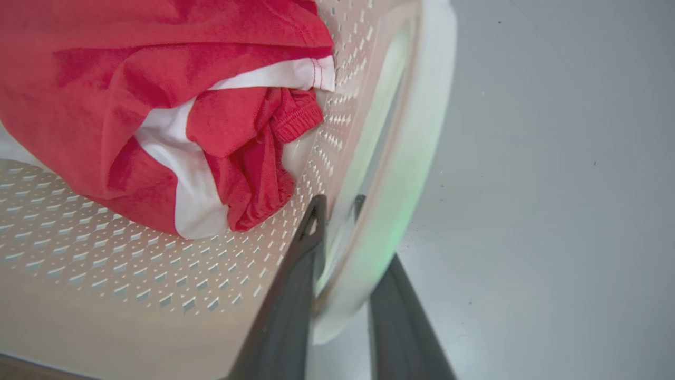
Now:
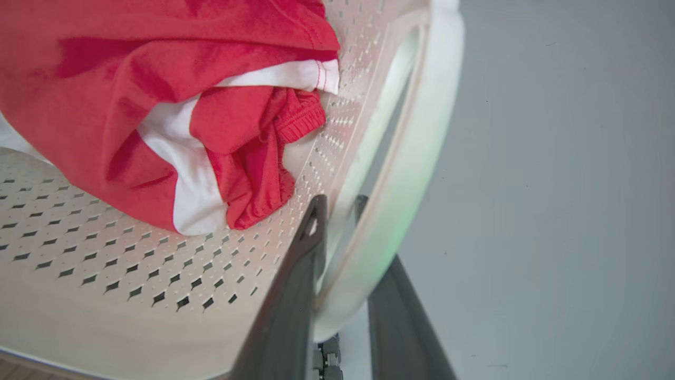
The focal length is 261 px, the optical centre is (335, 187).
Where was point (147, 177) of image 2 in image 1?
moved
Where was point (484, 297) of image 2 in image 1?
[538, 343]
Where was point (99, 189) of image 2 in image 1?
moved
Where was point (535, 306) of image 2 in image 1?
[614, 333]
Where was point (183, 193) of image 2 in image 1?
moved
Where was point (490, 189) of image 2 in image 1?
[529, 182]
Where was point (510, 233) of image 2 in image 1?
[571, 244]
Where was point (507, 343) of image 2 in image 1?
out of view
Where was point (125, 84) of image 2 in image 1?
moved
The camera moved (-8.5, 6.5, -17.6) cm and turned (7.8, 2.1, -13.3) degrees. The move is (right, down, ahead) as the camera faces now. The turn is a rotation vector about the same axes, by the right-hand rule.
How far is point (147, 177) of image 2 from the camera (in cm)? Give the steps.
Match in image 1: it moved, so can't triangulate
Depth ≈ 15.3 cm
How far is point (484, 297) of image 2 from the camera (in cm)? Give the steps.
Match in image 1: (538, 343)
Lens distortion: too large to triangulate
Depth ≈ 42.3 cm
